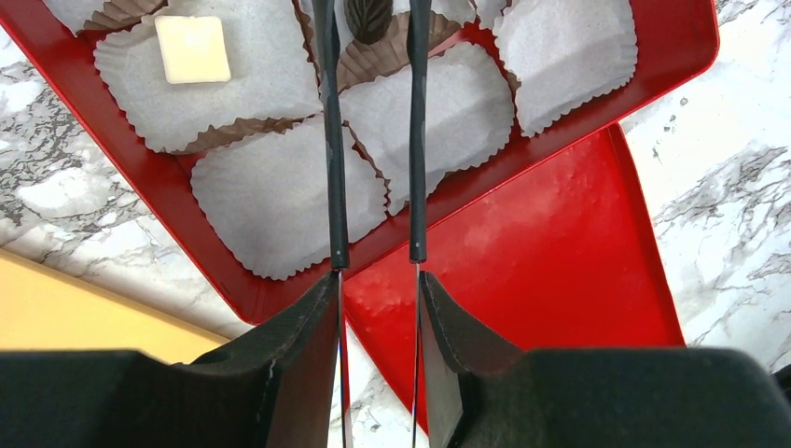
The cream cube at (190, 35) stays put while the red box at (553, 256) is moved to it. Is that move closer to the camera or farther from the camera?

closer

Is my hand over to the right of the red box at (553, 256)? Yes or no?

no

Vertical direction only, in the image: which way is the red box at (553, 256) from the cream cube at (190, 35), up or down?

down

